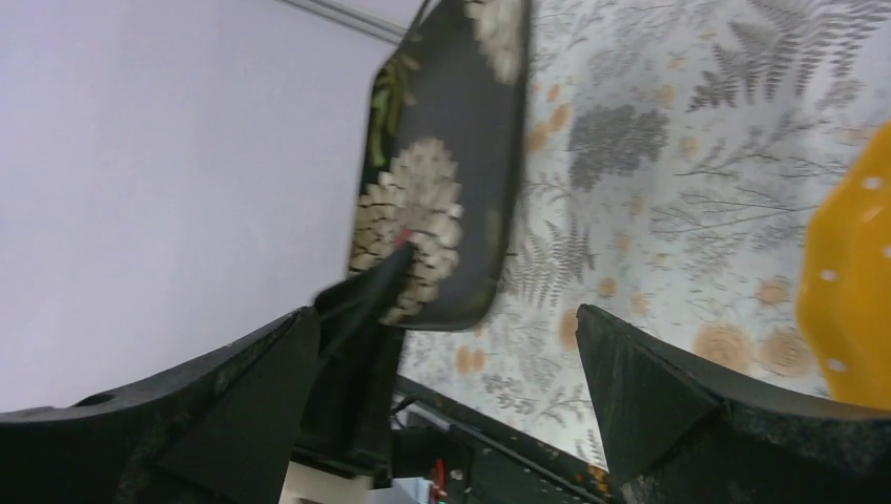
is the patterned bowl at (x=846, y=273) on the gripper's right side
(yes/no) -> Yes
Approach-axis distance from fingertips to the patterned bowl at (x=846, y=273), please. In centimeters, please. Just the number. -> 5.3
